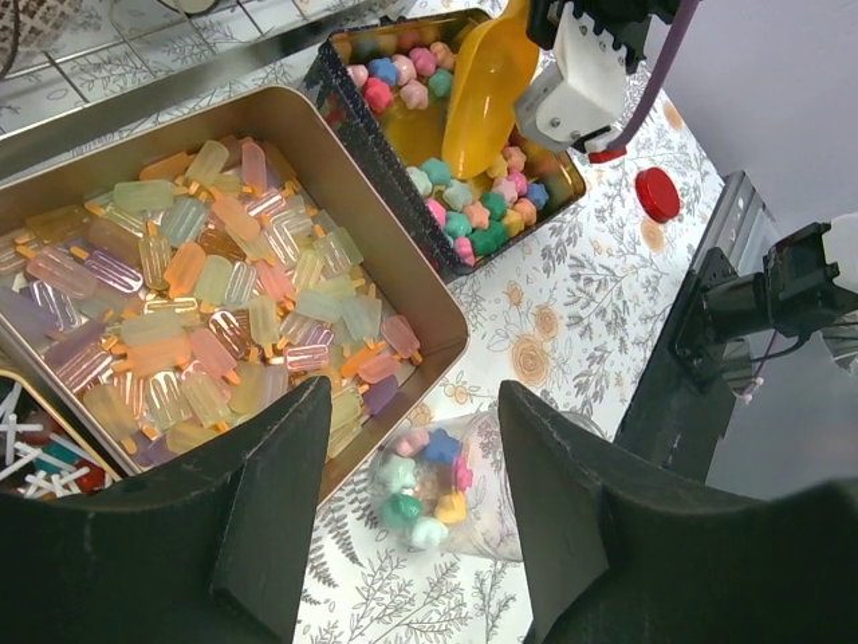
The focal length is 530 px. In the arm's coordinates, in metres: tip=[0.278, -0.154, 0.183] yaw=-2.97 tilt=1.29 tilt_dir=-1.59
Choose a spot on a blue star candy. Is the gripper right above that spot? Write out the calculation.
Blue star candy: pixel (443, 450)
Spot straight below the gripper: (249, 449)
Error right in the image ≈ 0.094 m
Error up in the image ≈ 0.003 m
Image right, in the arm's axes = (cos(yaw), sin(yaw)) = (cos(-2.97), sin(-2.97)) = (-0.985, -0.171)
Image up, in the arm's axes = (-sin(yaw), cos(yaw)) = (0.171, -0.985)
Move = error right × image right + error up × image up = 0.094 × (-0.985, -0.171) + 0.003 × (0.171, -0.985) = (-0.092, -0.019) m
Goal = tip + move = (0.278, -0.154) + (-0.092, -0.019) = (0.186, -0.173) m
Length of the move = √((-0.092)² + (-0.019)²) = 0.094 m
Lined up (within 0.02 m)? 0.094 ≥ 0.02, so no
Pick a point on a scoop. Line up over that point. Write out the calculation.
Scoop: pixel (496, 61)
Spot straight below the gripper: (249, 449)
Error right in the image ≈ 0.127 m
Error up in the image ≈ 0.282 m
Image right, in the arm's axes = (cos(yaw), sin(yaw)) = (cos(-2.97), sin(-2.97)) = (-0.985, -0.171)
Image up, in the arm's axes = (-sin(yaw), cos(yaw)) = (0.171, -0.985)
Move = error right × image right + error up × image up = 0.127 × (-0.985, -0.171) + 0.282 × (0.171, -0.985) = (-0.077, -0.299) m
Goal = tip + move = (0.278, -0.154) + (-0.077, -0.299) = (0.201, -0.453) m
Length of the move = √((-0.077)² + (-0.299)²) = 0.309 m
Lined up before the move (within 0.02 m)? 0.309 ≥ 0.02, so no
